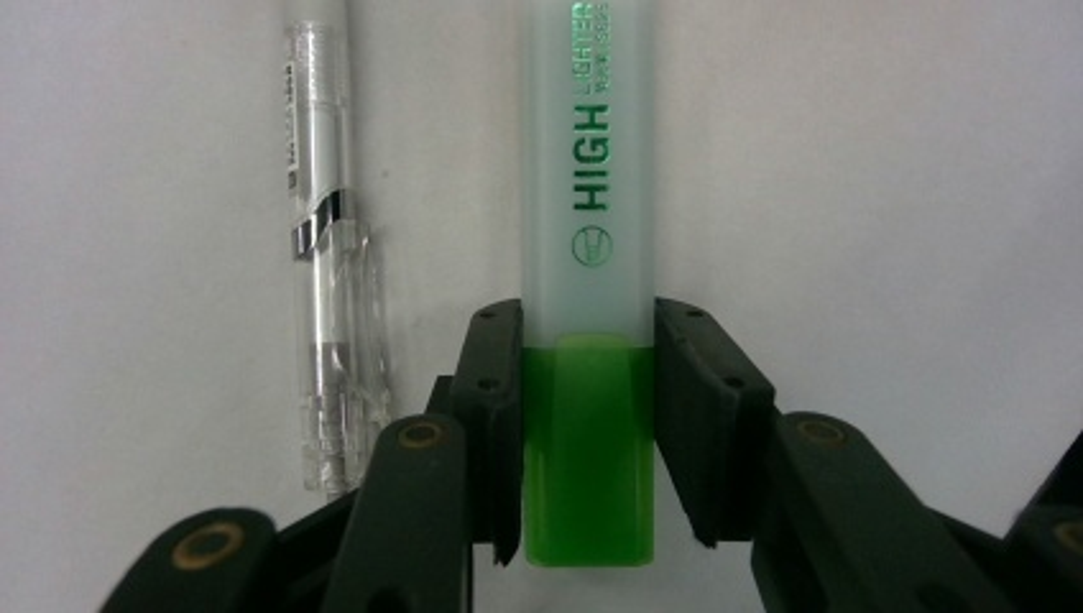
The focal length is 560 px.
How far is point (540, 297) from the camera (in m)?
0.085
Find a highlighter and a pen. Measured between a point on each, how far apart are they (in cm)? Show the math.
Highlighter: pixel (588, 100), depth ≈ 8.5 cm
Pen: pixel (340, 356), depth ≈ 10.3 cm
Offset across the image ≈ 6.0 cm
Depth offset = 10.3 - 8.5 = 1.8 cm
Straight-line distance = √(offset across the image² + depth offset²) = √(6.0² + 1.8²) = 6.3 cm
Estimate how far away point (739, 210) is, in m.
0.111
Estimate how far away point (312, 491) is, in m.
0.106
